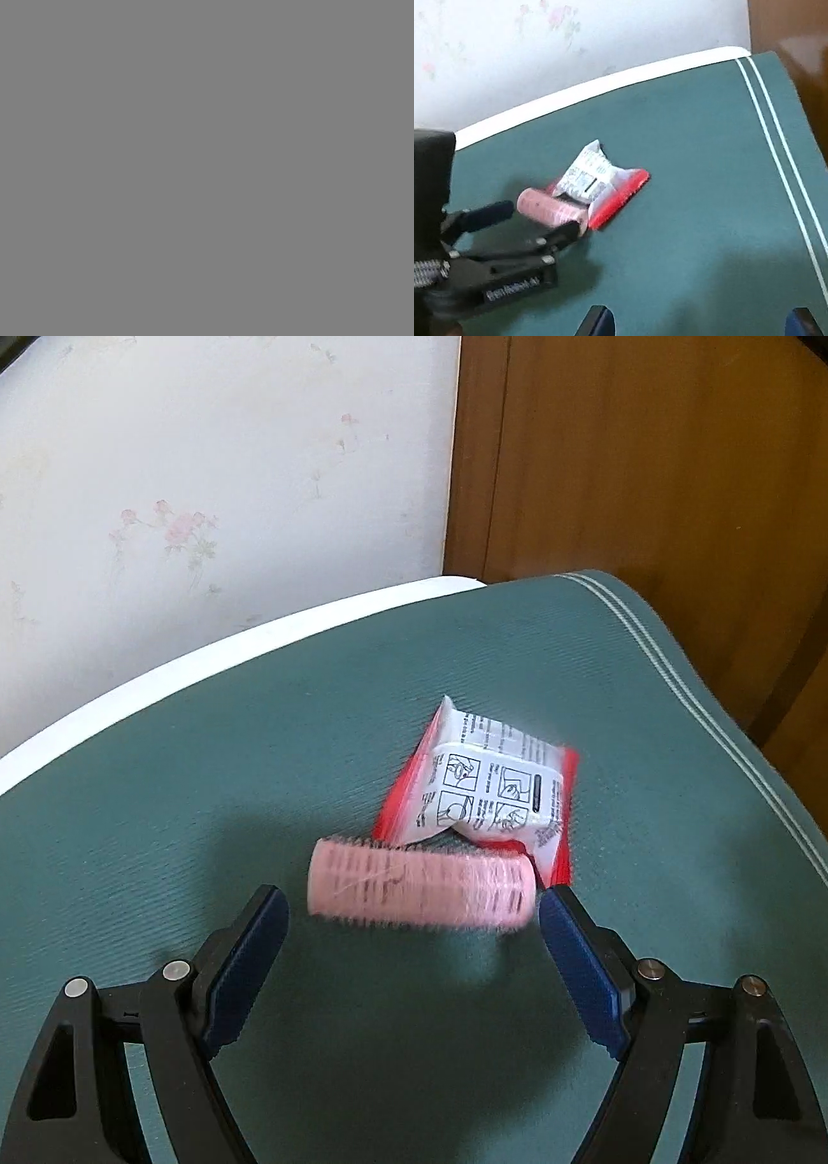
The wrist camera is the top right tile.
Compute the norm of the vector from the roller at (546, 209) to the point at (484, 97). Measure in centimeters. roughly 36.8 cm
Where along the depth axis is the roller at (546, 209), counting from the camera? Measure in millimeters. roughly 289 mm
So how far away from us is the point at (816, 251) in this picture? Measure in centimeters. roughly 20.6 cm
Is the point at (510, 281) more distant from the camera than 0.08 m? yep
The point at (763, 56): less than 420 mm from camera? yep
